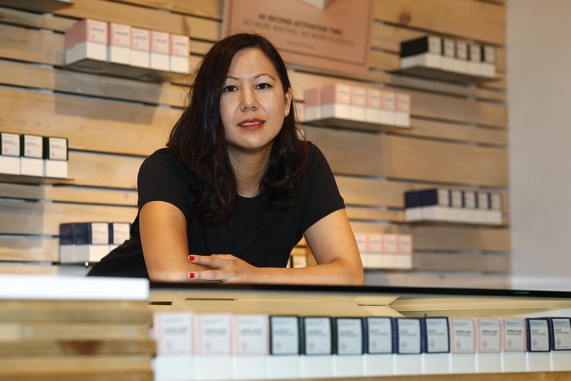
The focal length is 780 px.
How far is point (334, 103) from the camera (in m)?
3.775
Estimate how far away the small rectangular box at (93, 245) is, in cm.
304.7
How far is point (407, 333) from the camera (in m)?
1.277
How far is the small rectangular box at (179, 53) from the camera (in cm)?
329.9
